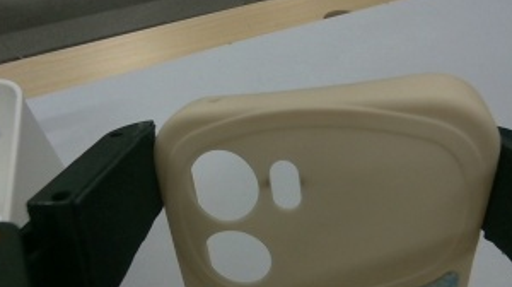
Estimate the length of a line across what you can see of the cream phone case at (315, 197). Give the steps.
True span ≈ 7.2 cm
Opposite edges: (165, 201), (488, 194)
Apparent span = √((488 - 165)² + (201 - 194)²) = 323 px
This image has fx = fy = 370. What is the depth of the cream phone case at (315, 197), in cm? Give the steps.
Distance = focal length · true span / apparent span = 370 · 7.2 / 323 = 8.2 cm
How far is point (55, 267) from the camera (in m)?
0.061
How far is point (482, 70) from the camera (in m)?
0.365
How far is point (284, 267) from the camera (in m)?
0.088
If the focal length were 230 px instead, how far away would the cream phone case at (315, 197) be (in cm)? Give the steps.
Distance = focal length · true span / apparent span = 230 · 7.2 / 323 = 5.1 cm
